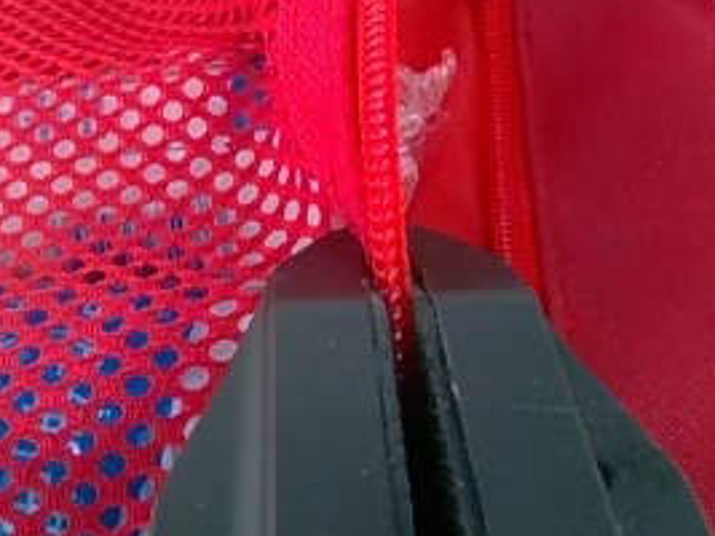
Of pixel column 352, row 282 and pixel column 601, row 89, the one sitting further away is pixel column 601, row 89.
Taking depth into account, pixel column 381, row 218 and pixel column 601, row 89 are 6.6 centimetres apart.
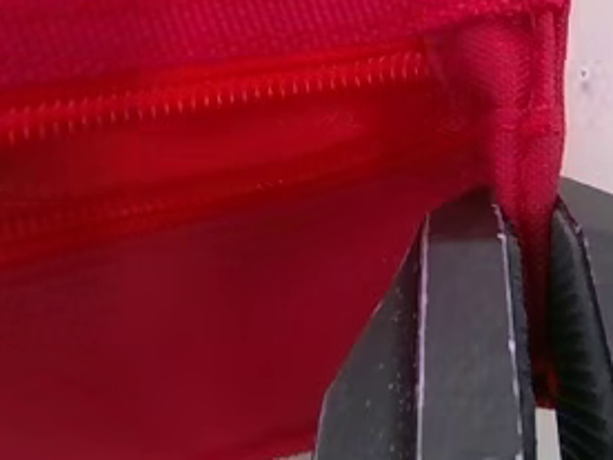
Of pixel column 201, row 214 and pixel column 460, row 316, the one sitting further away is pixel column 201, row 214.
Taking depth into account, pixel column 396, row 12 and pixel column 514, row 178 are 2.3 centimetres apart.
